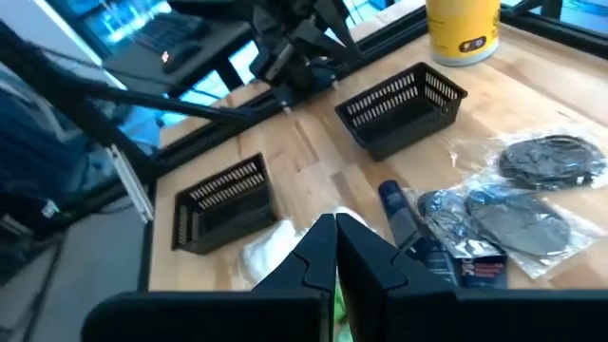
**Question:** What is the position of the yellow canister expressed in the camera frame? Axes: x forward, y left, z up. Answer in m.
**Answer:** (0.461, -0.232, 0.231)

